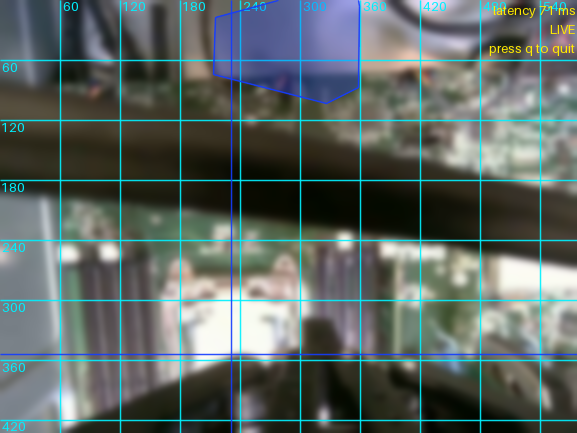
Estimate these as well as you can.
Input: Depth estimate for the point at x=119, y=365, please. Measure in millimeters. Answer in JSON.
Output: {"value_mm": 192}
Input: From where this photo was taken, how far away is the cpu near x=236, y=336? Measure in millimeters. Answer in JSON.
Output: {"value_mm": 184}
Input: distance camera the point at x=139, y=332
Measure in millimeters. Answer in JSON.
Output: {"value_mm": 191}
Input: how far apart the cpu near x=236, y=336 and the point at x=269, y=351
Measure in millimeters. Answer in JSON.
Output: {"value_mm": 19}
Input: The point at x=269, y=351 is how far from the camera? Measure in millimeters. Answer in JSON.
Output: {"value_mm": 187}
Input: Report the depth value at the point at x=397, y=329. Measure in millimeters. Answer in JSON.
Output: {"value_mm": 175}
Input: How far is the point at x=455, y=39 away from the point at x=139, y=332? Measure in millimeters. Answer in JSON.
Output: {"value_mm": 230}
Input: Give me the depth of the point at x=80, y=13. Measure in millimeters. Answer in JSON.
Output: {"value_mm": 191}
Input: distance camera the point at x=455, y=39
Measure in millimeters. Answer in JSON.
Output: {"value_mm": 187}
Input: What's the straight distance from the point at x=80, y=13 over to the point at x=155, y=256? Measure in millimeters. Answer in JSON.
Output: {"value_mm": 138}
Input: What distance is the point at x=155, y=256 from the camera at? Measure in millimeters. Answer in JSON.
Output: {"value_mm": 187}
